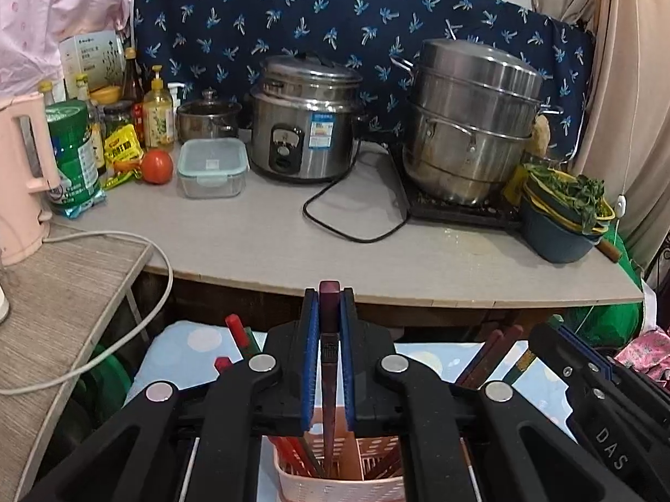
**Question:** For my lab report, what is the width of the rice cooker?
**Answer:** 226 mm

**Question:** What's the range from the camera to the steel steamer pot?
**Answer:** 568 mm

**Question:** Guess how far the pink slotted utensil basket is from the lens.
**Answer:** 188 mm

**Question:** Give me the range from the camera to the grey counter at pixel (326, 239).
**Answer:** 590 mm

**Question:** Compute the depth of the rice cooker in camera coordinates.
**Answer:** 657 mm

